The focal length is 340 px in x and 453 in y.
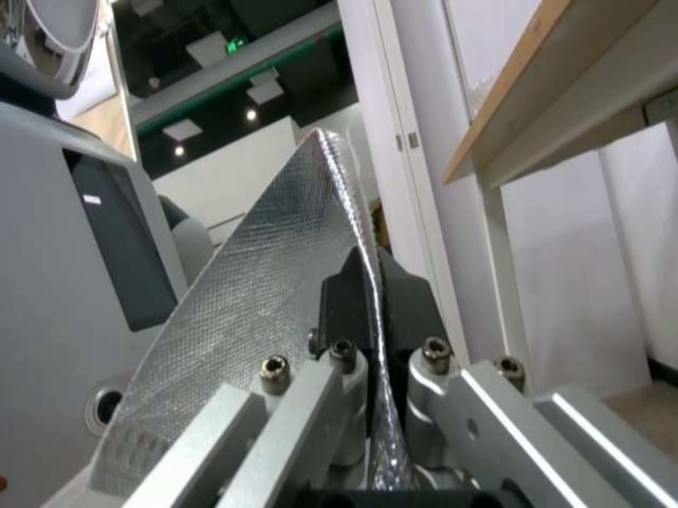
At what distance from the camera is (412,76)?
133.1cm

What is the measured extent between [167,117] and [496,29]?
3947 mm

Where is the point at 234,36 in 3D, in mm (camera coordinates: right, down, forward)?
(-1173, -1856, 3829)

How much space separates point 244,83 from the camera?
423.5 cm

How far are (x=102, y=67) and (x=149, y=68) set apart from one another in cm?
315.4

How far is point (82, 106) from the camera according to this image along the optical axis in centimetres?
120.3

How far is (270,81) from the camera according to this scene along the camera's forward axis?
4522 millimetres

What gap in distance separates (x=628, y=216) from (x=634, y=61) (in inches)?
45.41

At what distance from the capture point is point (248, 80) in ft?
13.59

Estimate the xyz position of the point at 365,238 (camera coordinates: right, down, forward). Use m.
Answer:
(0.010, -0.005, 0.126)

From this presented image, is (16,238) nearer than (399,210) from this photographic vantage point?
Yes

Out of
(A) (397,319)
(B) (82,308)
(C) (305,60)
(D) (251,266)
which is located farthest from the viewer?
(C) (305,60)

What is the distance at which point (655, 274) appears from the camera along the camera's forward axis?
1144 mm

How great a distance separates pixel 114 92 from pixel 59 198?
115.5 centimetres

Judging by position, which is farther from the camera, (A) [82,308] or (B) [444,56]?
(B) [444,56]

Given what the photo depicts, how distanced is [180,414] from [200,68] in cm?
450.1

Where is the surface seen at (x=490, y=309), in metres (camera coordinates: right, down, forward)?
(0.583, 0.154, 1.321)

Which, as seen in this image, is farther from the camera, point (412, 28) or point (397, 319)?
point (412, 28)

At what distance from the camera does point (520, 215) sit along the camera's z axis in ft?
4.14

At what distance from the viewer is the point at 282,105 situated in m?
5.11

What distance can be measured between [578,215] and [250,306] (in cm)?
142.1

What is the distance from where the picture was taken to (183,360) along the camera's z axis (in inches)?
6.06

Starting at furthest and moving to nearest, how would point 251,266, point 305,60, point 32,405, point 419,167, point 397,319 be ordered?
point 305,60 > point 419,167 > point 32,405 > point 251,266 > point 397,319
